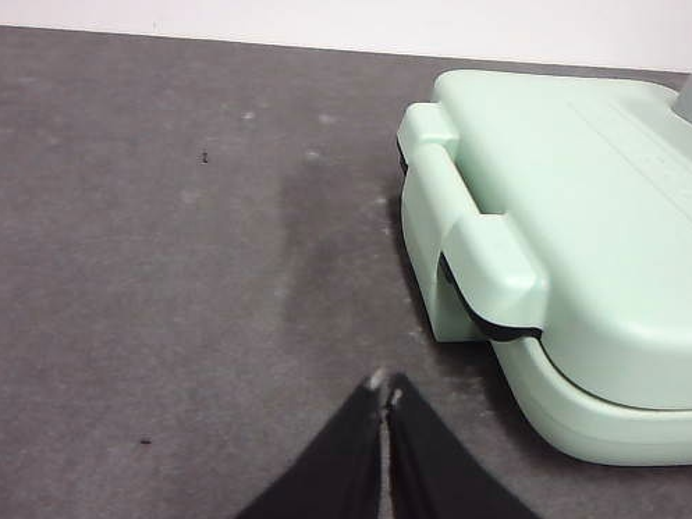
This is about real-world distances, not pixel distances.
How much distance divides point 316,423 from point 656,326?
0.137 metres

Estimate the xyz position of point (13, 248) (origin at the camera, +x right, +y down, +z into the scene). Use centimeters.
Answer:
(-17.3, -0.6, 34.3)

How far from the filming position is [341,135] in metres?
0.503

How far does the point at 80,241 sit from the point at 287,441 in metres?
0.175

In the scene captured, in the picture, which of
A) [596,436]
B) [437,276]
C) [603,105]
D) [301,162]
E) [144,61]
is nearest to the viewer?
[596,436]

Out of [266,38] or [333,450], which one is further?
[266,38]

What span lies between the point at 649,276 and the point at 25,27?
0.643m

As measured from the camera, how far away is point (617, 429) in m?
0.215

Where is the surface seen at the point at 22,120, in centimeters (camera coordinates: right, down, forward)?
(-23.1, -10.0, 46.8)

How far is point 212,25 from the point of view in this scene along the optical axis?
0.656 m

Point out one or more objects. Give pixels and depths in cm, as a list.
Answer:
- griddle cover (652,176): 28.0 cm

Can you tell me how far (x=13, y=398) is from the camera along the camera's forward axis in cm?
26.3

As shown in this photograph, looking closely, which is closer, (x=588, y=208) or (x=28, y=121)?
(x=588, y=208)

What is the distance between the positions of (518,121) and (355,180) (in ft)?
0.479

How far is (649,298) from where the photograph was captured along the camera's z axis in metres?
0.207

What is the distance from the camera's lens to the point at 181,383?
27.6cm

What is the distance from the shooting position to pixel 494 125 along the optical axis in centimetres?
31.7

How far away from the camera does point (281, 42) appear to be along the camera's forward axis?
676 millimetres
